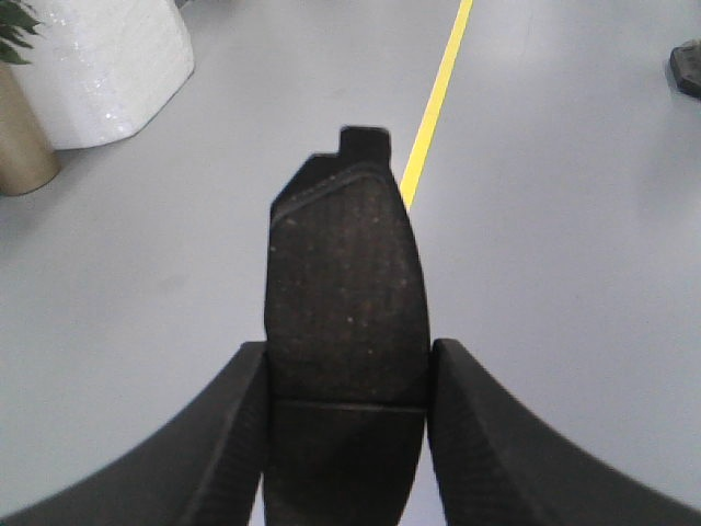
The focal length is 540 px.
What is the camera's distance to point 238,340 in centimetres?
136.3

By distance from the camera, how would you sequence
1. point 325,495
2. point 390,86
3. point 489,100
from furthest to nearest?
1. point 390,86
2. point 489,100
3. point 325,495

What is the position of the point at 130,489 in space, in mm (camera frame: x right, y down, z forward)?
(-26, 30, 65)

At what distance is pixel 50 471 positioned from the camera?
1.188m

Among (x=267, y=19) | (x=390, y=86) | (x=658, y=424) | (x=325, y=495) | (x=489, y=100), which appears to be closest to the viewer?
(x=325, y=495)

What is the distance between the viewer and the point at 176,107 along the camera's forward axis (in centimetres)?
231.6

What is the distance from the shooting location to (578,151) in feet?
5.612

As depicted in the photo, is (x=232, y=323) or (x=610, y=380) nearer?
(x=610, y=380)

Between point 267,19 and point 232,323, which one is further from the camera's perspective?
point 267,19

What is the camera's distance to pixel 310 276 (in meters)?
0.117

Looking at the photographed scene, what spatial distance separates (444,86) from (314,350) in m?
2.152

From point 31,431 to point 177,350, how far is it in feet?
1.204

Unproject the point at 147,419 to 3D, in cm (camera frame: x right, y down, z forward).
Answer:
(-46.7, 40.2, 124.8)

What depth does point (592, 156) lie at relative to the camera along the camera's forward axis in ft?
5.537

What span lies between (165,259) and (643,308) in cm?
129.2

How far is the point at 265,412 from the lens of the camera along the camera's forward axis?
0.111 metres

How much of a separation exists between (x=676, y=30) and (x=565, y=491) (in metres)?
2.635

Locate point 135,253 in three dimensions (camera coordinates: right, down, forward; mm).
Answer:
(-659, 28, 1659)

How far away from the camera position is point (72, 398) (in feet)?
4.321

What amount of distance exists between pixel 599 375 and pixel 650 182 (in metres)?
0.693

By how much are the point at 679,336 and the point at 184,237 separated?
1.356 meters

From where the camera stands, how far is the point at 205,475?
68 millimetres

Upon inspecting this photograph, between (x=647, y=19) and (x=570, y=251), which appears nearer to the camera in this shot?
(x=570, y=251)
